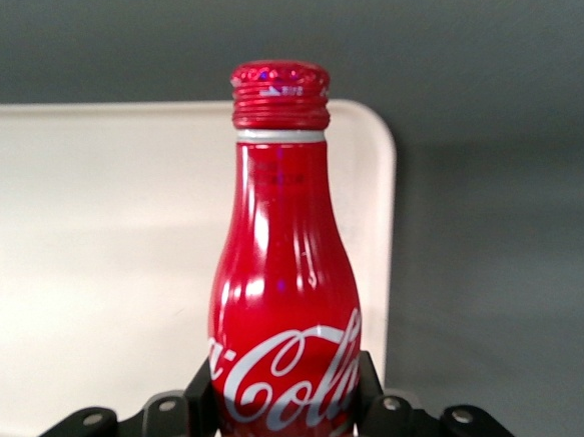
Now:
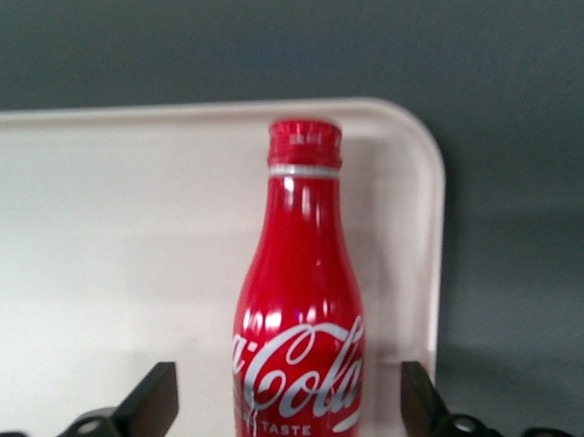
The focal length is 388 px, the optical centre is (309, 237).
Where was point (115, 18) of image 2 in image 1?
[142, 18]
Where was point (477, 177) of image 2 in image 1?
[426, 149]
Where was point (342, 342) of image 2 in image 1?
moved
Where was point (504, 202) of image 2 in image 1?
[446, 168]
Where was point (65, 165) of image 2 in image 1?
[103, 139]
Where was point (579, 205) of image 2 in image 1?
[499, 170]
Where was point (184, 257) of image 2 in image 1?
[203, 212]
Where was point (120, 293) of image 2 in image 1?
[151, 241]
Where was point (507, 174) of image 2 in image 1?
[448, 147]
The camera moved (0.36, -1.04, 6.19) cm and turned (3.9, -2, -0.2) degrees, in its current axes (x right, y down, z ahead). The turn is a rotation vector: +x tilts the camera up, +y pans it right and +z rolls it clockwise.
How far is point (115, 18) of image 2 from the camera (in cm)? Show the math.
Same point in image 1: (142, 18)
Lens distortion: small
Without the rotation = (142, 18) rotated by (-3.9, 2, 0.2) degrees = (164, 54)
Shift in x = 164 - 115 = 49 px
Pixels from centre = 164 - 309 = -145 px
Depth = (focal length · move right - pixels from centre · move ahead) / shift = (388 · 0.36 - (-145) · 6.19) / 49 = (139.68 - (-897.55)) / 49 = 1037.23 / 49 = 21.2 cm
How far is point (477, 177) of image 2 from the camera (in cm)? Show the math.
Same point in image 1: (426, 149)
Lens distortion: small
Without the rotation = (426, 149) rotated by (-3.9, 2, 0.2) degrees = (440, 176)
Shift in x = 440 - 477 = -37 px
Pixels from centre = 440 - 309 = 131 px
Depth = (focal length · move right - pixels from centre · move ahead) / shift = (388 · 0.36 - 131 · 6.19) / (-37) = (139.68 - 810.89) / (-37) = -671.21 / (-37) = 18.1 cm
